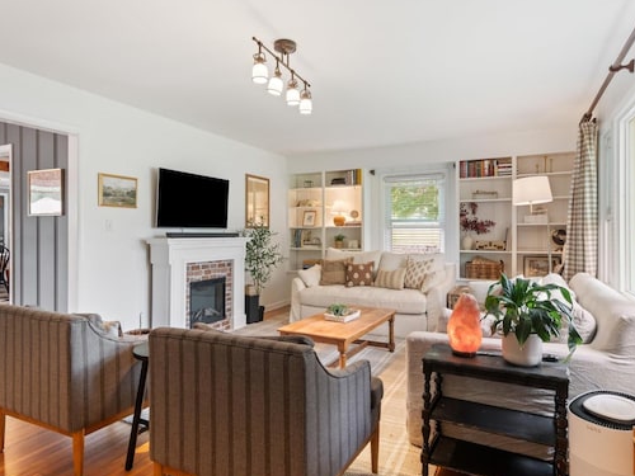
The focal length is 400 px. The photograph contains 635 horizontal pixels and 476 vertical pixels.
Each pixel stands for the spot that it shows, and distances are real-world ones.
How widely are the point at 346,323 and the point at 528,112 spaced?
2946 millimetres

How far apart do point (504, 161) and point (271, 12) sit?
393 centimetres

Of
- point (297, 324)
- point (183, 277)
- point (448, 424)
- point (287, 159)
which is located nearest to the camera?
point (448, 424)

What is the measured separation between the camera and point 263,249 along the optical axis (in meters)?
5.74

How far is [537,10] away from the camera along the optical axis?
221 centimetres

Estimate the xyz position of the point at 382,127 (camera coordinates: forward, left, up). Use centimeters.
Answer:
(474, -79, 133)

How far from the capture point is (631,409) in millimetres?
1528

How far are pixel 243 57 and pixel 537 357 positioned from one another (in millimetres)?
2592

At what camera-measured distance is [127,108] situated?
3924 mm

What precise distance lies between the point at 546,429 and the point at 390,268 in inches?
132

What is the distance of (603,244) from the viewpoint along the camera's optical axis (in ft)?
11.0

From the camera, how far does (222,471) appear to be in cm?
145

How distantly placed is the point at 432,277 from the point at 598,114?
7.45 ft

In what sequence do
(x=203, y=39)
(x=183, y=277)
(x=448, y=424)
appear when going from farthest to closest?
(x=183, y=277) > (x=203, y=39) > (x=448, y=424)

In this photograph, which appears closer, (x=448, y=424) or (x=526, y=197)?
(x=448, y=424)

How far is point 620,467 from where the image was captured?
4.72 ft

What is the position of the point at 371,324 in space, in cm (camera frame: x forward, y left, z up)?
(340, -47, -74)

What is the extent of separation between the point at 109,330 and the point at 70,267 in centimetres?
168

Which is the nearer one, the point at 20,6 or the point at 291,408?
the point at 291,408

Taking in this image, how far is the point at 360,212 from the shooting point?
6106 mm

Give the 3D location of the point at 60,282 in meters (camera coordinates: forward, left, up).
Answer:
(4.06, 2.60, -0.45)

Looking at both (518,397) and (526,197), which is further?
(526,197)

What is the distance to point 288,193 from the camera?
21.7 feet
